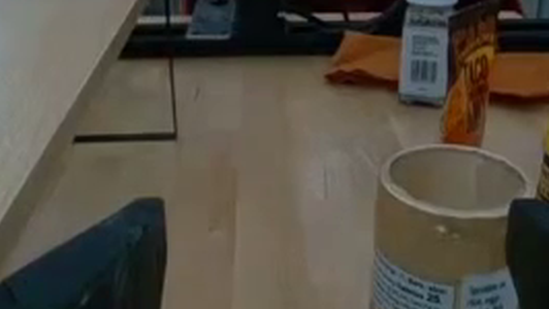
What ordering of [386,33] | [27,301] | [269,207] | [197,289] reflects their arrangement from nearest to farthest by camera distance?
1. [27,301]
2. [197,289]
3. [269,207]
4. [386,33]

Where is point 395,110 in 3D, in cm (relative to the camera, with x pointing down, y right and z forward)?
(-4.1, 10.9, 60.2)

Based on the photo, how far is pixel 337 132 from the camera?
0.558 m

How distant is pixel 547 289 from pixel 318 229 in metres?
0.335

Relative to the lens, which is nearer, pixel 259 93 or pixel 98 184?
pixel 98 184

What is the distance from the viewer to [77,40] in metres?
0.305

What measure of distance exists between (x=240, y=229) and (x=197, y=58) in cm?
34.9

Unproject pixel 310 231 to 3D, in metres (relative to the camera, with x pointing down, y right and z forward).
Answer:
(0.048, 0.023, 0.426)

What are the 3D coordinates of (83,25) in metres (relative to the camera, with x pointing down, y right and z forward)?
(-0.064, -0.094, 0.328)

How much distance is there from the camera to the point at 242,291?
0.373 metres

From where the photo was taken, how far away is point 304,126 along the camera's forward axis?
1.875 ft

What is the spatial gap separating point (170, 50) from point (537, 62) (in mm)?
392

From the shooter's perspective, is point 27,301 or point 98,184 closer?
point 27,301

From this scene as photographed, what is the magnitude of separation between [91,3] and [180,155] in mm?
181

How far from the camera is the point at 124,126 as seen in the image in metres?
0.576

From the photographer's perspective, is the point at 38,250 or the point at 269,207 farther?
the point at 269,207

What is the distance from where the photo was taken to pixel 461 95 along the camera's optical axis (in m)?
0.465

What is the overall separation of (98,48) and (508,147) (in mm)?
359

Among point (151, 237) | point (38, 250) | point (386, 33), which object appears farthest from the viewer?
point (386, 33)

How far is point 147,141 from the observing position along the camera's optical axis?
0.550 m

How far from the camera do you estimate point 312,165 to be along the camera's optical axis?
50.4 centimetres

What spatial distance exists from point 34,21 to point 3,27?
0.017m

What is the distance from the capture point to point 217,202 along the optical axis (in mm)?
459
